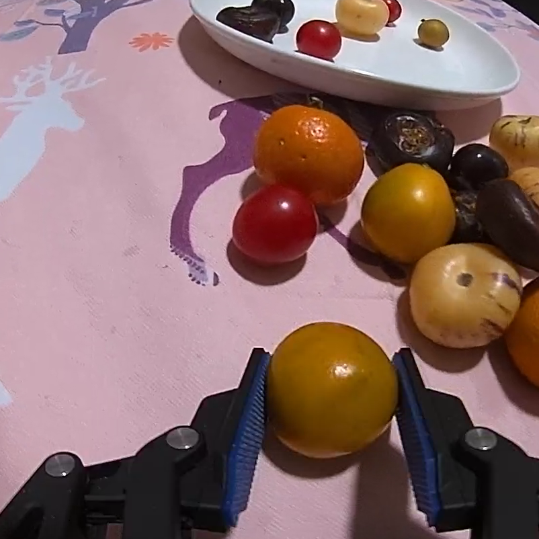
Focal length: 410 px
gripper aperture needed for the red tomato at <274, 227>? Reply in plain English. I'd say 1.1 in.
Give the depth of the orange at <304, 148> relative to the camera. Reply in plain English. Maybe 5.9 in.
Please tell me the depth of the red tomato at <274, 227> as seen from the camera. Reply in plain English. That's 5.5 in.
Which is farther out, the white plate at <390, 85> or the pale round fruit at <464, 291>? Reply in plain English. The white plate sits farther back.
